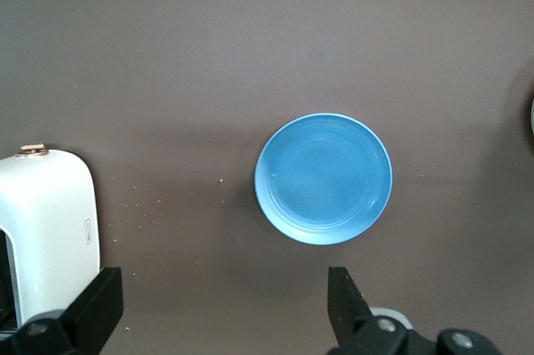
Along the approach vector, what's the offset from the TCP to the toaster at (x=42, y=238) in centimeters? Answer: 23.4
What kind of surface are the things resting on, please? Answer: A plain grey-brown surface
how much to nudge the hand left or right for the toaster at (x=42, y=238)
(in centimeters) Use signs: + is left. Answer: +23.0
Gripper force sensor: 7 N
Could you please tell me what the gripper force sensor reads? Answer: The gripper force sensor reads 7 N.
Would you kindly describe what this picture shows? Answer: An empty round blue plate sits on a grey-brown surface, with a rounded white appliance at the left and dark gripper fingers at the bottom.
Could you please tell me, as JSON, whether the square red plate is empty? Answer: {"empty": true, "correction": "The plate is round and blue, not square and red."}
